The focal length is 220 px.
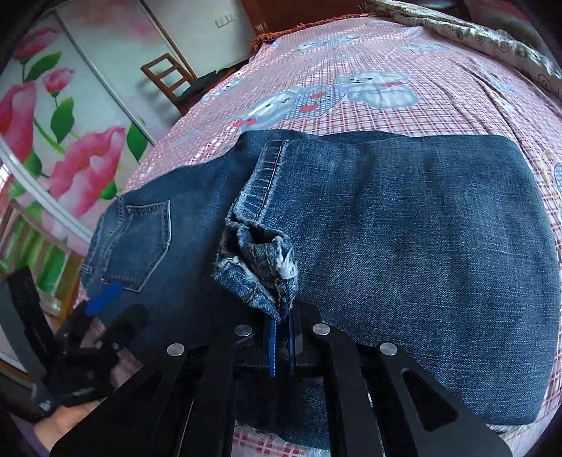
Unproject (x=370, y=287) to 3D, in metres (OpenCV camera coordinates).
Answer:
(0.046, 0.027, 0.103)

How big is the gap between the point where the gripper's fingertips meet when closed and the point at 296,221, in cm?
4.7

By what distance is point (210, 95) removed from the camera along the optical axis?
58.8 centimetres

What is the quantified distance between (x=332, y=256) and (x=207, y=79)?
4.758ft

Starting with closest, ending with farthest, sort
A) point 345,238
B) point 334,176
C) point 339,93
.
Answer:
point 345,238 < point 334,176 < point 339,93

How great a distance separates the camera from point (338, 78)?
29.2cm

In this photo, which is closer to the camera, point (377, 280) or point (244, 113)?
point (377, 280)

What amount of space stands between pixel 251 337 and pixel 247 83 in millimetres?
638

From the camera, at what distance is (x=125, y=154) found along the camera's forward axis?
1.062 metres

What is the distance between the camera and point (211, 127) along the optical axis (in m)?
0.361

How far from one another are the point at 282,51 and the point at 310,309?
100.4 cm

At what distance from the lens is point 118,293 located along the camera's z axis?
17.6cm

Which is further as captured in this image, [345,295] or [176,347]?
[345,295]

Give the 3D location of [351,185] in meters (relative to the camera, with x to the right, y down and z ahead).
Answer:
(0.045, -0.032, 0.133)

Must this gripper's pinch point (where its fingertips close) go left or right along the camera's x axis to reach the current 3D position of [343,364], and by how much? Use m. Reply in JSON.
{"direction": "right", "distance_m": 0.019}

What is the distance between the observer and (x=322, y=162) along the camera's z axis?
0.477 ft

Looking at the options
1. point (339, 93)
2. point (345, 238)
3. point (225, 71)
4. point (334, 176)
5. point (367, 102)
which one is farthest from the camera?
point (225, 71)

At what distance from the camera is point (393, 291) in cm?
9.7

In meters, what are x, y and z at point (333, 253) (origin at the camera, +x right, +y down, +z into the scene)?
(0.029, 0.010, 0.120)

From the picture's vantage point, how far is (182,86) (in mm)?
1219

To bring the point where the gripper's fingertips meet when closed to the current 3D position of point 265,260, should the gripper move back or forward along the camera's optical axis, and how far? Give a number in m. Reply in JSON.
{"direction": "back", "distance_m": 0.041}

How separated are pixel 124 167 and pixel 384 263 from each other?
1493 millimetres

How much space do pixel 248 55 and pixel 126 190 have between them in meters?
1.628

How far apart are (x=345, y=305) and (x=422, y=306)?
0.040 metres

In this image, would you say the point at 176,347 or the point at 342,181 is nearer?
the point at 176,347

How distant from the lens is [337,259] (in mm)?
117

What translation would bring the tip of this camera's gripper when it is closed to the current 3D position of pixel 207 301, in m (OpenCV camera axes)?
(-0.052, 0.010, 0.010)
